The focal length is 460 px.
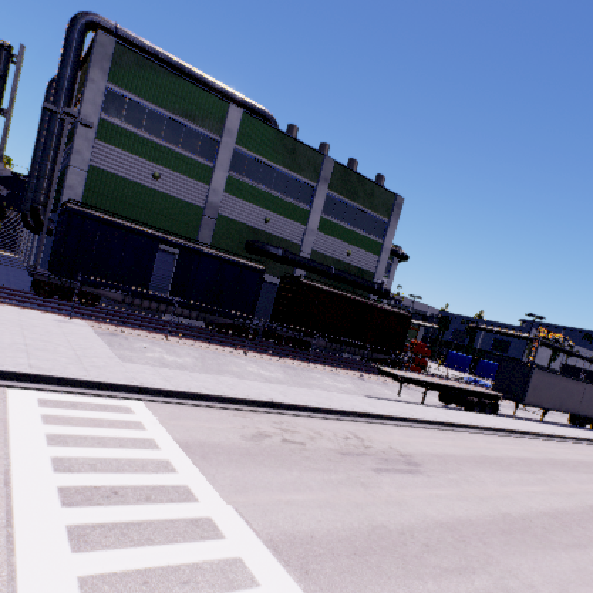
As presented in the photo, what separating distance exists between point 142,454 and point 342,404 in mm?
9573

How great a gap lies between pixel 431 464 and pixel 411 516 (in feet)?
14.7

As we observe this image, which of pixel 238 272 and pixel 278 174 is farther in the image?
pixel 278 174

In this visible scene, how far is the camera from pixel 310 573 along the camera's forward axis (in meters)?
5.46

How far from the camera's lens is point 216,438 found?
10.0 meters

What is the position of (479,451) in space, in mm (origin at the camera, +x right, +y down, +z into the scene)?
(6731, 5670, 15521)

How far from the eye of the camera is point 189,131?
104 feet

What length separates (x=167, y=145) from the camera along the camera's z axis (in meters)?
31.0

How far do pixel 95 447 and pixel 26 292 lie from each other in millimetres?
20594

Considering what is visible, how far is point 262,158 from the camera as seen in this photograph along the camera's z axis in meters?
34.4

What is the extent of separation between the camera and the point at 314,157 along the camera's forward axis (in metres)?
36.5

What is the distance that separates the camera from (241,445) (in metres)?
9.92

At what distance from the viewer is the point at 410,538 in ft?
23.4

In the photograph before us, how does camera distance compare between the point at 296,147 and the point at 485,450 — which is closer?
the point at 485,450

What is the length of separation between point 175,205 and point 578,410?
33018mm

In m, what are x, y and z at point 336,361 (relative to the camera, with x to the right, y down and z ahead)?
(2.86, 4.67, 31.32)

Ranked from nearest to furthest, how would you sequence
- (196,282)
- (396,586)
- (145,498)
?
(396,586) → (145,498) → (196,282)

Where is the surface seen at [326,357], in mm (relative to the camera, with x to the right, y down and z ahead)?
(2312, 4655, 33416)

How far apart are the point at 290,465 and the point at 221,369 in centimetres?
1152

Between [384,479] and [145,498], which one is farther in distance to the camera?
[384,479]

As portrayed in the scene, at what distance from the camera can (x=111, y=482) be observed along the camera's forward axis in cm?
681

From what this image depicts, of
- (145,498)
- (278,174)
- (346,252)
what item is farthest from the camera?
(346,252)

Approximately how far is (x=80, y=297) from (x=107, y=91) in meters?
12.6
